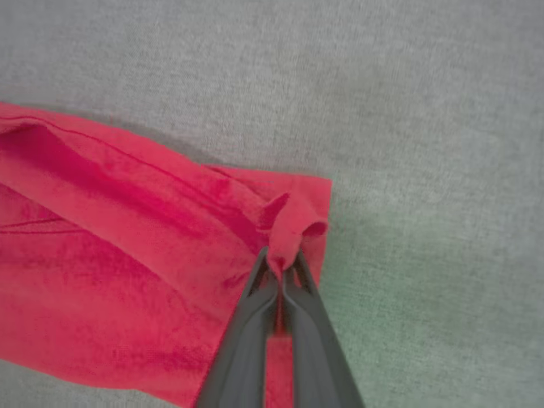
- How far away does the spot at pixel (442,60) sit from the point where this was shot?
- 14.6 centimeters.
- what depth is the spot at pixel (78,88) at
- 16.2 centimeters.
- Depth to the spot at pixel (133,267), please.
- 14.5 centimeters.
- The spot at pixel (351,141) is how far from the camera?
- 14.3 centimeters.
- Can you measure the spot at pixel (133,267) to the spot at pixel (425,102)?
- 17.4 centimeters.
